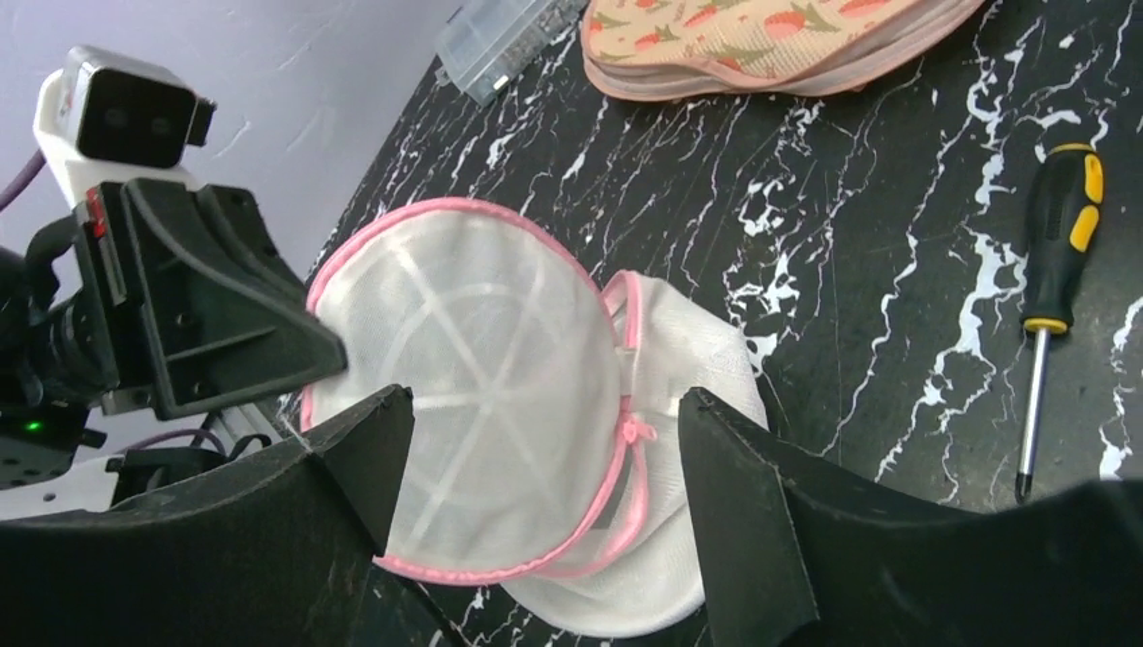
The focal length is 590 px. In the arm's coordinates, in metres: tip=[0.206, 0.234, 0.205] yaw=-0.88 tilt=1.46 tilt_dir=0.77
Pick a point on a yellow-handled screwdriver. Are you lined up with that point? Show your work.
Yellow-handled screwdriver: at (1065, 198)
Spot straight below the gripper: (795, 533)
Offset right in the picture ≈ 0.150 m
Offset up in the picture ≈ 0.111 m
Picture right, in the arm's axes = (cos(yaw), sin(yaw)) = (cos(-0.88), sin(-0.88)) = (0.637, -0.771)
Picture up, in the arm's axes = (-sin(yaw), cos(yaw)) = (0.771, 0.637)
Move = offset right · picture right + offset up · picture up = 0.150 · (0.637, -0.771) + 0.111 · (0.771, 0.637) = (0.181, -0.045) m
Target = tip + move = (0.206, 0.234) + (0.181, -0.045) = (0.387, 0.189) m
Length of the move = √(0.181² + (-0.045)²) = 0.187 m
Lined up (within 0.02 m)? 0.187 ≥ 0.02, so no
